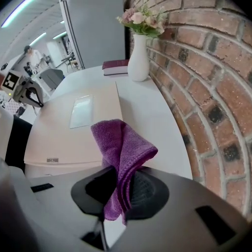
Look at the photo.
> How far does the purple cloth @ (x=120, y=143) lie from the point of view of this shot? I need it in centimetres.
Around 10 centimetres.
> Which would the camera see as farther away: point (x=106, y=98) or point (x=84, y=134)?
Point (x=106, y=98).
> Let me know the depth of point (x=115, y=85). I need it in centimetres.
Around 21 centimetres.
